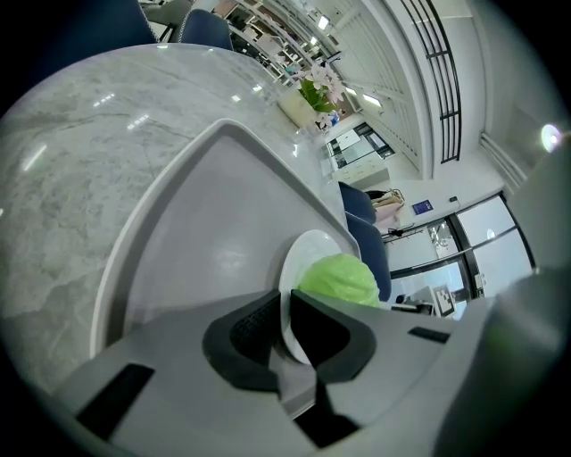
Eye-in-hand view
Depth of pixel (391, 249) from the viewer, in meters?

2.751 m

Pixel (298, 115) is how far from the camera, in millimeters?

352 mm

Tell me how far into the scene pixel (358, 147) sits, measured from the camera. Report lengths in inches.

180.8 in

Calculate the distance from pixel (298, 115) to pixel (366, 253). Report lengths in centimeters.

49.1 cm

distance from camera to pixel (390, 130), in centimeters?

342.9 cm

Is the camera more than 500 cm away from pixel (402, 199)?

no

